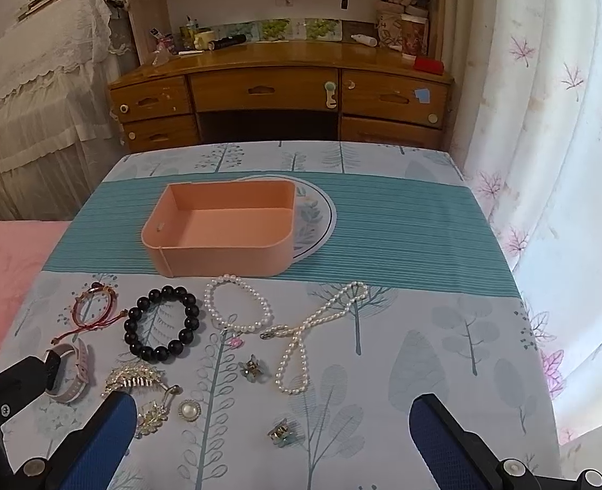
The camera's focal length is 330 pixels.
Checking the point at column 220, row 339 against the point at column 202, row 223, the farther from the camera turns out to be the point at column 202, row 223.
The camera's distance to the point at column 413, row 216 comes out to 448 mm.
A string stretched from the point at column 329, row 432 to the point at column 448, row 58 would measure 1158 mm.
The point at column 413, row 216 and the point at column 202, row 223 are 292 mm apart.
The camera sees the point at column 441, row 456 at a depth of 78 mm.
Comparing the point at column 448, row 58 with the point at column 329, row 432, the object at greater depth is the point at column 448, row 58.
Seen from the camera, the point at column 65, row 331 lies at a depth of 314 mm.
